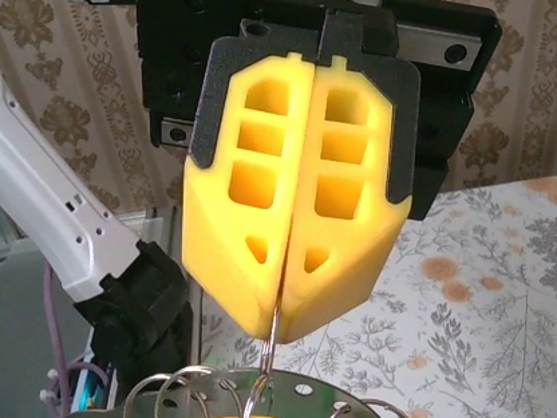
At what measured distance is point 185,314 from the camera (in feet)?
1.689

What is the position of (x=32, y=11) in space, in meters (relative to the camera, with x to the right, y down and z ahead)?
(-0.293, -0.235, 0.614)

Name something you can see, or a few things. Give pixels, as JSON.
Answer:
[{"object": "grey plate", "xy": [340, 403]}, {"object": "wire", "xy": [268, 350]}]

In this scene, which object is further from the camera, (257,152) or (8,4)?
(8,4)

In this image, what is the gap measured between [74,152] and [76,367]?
316mm

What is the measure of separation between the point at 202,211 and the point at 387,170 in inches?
1.68

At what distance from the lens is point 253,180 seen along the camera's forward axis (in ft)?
0.386

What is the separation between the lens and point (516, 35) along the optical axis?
69.0 cm

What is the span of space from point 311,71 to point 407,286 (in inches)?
19.09

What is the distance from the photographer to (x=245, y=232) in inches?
4.29

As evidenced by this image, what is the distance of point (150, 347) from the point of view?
0.427 m

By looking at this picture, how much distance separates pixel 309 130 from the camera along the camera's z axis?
0.122 metres

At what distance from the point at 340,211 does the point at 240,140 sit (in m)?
0.028

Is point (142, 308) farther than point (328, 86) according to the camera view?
Yes

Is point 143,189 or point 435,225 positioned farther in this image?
point 143,189

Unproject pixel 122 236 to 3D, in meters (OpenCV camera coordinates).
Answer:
(-0.129, 0.023, 0.425)

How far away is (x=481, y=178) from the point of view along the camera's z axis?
0.803 meters

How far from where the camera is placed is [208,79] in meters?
0.126
